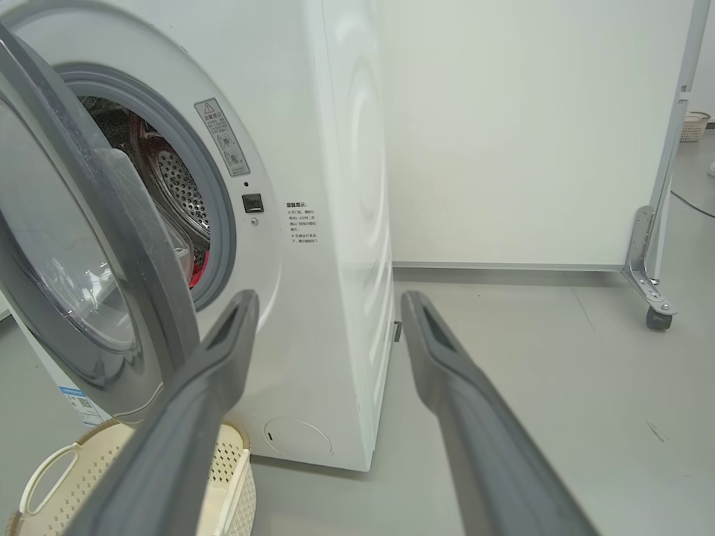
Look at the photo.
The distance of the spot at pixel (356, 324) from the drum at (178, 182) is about 0.29 m.
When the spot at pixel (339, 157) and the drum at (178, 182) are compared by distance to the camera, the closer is the spot at pixel (339, 157).
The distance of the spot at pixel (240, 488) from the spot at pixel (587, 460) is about 0.52 m.
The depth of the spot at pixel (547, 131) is 0.84 m.
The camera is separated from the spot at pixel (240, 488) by 0.42 m.
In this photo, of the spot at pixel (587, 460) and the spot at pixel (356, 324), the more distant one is the spot at pixel (587, 460).
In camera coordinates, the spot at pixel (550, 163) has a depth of 0.87 m.
